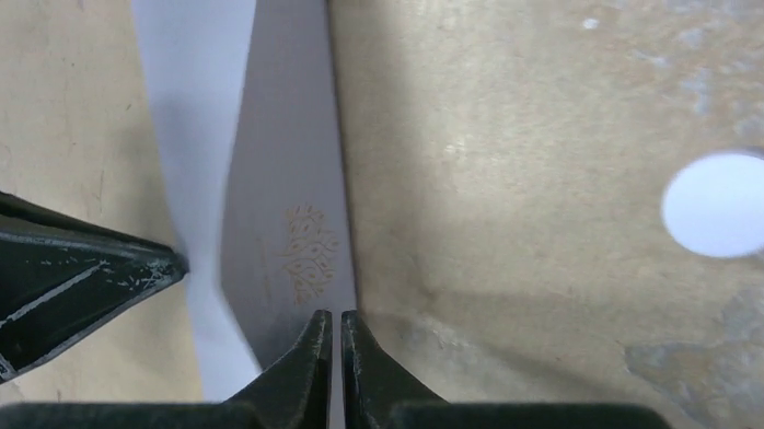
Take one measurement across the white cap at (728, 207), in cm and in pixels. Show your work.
Real size ≈ 1.9 cm
Edge pixels: (728, 151), (728, 256)
Size in pixels = 256 − 151 = 105 px
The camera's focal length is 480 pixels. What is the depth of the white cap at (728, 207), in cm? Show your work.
Distance from the camera = focal length × real size ÷ size in pixels = 480 × 1.9 ÷ 105 = 8.7 cm
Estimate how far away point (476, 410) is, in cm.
3.4
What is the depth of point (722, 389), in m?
0.112
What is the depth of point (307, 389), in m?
0.094
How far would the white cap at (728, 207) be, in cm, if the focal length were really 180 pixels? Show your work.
Distance from the camera = focal length × real size ÷ size in pixels = 180 × 1.9 ÷ 105 = 3.3 cm
